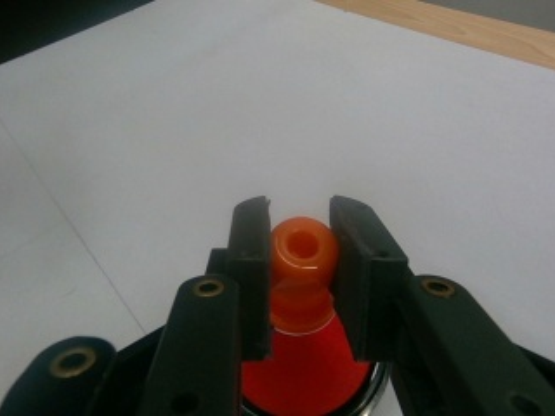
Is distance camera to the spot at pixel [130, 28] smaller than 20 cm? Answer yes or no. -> no
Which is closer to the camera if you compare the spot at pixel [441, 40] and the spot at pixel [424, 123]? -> the spot at pixel [424, 123]
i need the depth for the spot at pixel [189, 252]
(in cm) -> 18.7 cm
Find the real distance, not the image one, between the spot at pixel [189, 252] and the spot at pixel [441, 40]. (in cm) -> 25.9 cm
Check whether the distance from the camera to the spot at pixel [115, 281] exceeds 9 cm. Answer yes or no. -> yes
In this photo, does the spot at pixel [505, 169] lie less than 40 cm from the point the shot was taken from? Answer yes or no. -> yes
